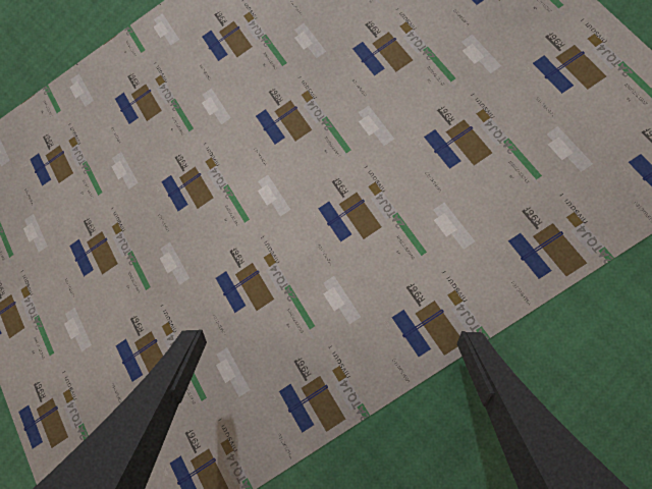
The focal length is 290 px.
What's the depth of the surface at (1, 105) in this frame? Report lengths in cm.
Depth: 14.8 cm.
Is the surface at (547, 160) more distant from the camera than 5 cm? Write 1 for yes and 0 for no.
1
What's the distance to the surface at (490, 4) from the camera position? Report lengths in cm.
Maybe 12.0 cm.
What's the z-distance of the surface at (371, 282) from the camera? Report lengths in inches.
Looks like 4.4 in.
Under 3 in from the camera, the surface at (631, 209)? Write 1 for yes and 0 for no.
0
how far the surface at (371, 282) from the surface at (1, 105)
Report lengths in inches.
I get 8.1 in.
